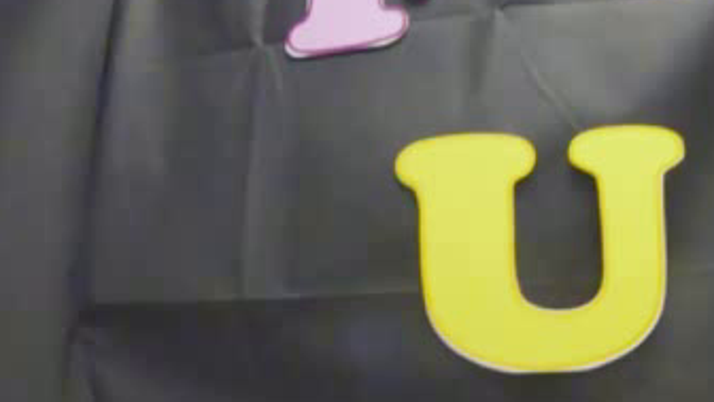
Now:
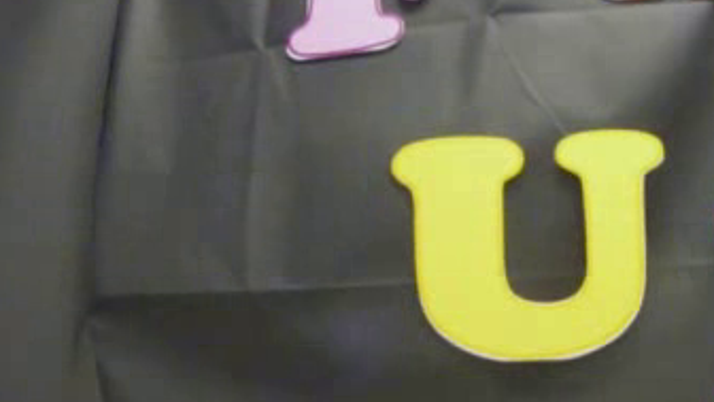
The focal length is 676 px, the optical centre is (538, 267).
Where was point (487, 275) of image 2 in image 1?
[498, 280]
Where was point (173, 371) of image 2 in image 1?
[170, 382]
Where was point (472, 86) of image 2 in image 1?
[481, 81]
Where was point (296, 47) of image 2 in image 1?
[296, 44]
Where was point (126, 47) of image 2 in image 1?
[122, 46]
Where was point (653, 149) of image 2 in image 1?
[672, 146]
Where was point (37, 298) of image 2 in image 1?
[28, 307]
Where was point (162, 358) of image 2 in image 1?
[159, 368]
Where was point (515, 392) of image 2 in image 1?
out of view
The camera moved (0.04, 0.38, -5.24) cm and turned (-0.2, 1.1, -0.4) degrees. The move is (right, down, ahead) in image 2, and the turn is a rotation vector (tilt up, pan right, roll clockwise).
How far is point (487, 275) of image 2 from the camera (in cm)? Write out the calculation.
Same point in image 1: (498, 280)
Lens distortion: small
Without the rotation = (498, 280) rotated by (0.2, -1.1, 0.4) degrees = (485, 277)
Parallax in x = 485 - 487 = -2 px, too small to triangulate
Depth ≈ 91.5 cm
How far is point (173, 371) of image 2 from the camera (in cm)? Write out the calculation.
Same point in image 1: (170, 382)
Lens distortion: too large to triangulate
Depth ≈ 93.2 cm
